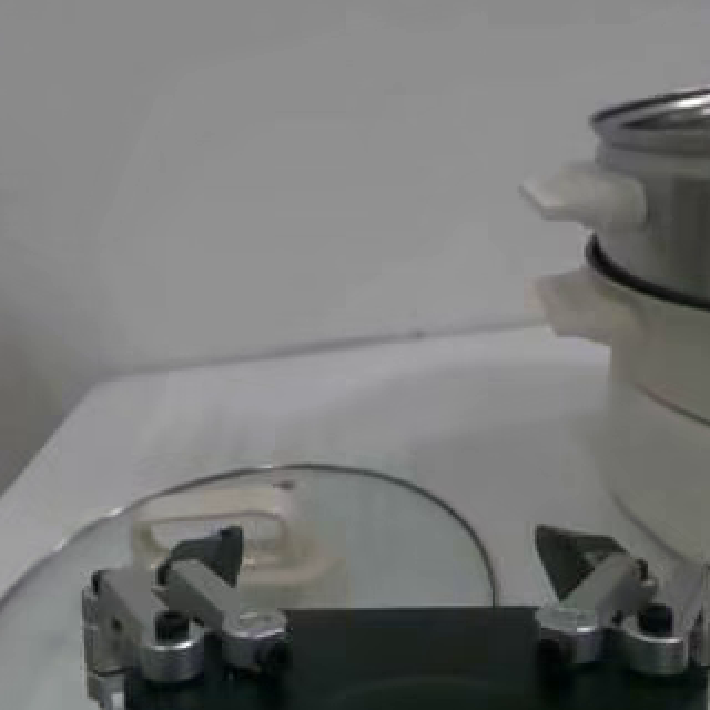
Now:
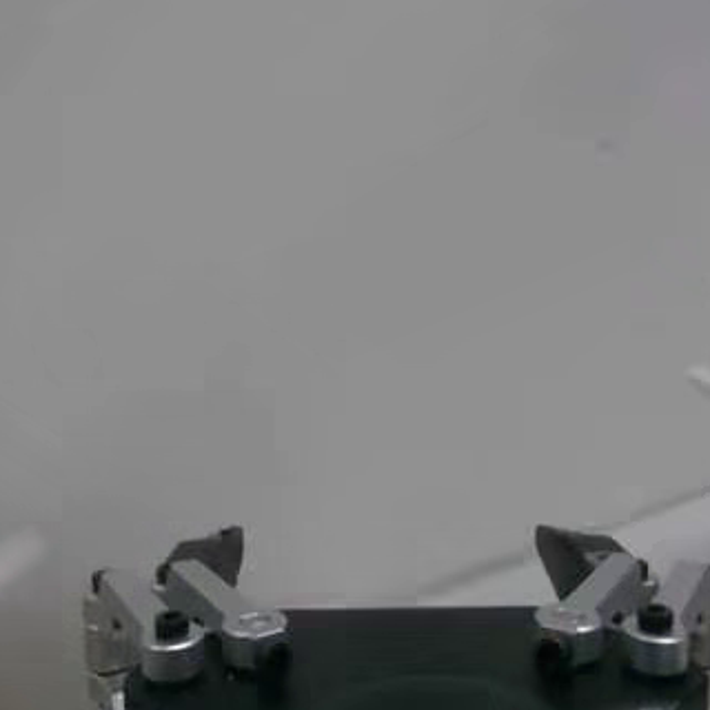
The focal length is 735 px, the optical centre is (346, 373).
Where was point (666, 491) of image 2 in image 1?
[499, 318]
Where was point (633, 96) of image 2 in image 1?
out of view
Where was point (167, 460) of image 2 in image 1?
[38, 178]
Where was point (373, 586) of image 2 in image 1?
[219, 345]
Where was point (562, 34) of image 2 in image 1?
out of view
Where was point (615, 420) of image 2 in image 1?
[474, 243]
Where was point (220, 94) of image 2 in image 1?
out of view
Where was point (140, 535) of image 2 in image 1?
[0, 248]
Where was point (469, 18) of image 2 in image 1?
out of view
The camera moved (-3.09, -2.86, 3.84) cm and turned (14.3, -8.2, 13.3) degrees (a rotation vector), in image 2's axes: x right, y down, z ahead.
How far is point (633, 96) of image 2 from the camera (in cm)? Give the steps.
Match in image 1: out of view, so can't triangulate
Depth by eye ≈ 61.6 cm
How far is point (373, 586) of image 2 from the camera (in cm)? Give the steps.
Match in image 1: (219, 345)
Lens distortion: small
Corrected for the turn = (219, 345) rotated by (-14.3, 8.2, -13.3) degrees = (342, 547)
Shift in y = 547 - 586 = -39 px
Pixels from centre = 547 - 373 = 174 px
Depth = (focal length · move down - pixels from centre · move ahead) / shift = (735 · (-2.86) - 174 · 3.84) / (-39) = (-2102.1 - 668.16) / (-39) = -2770.26 / (-39) = 71.0 cm
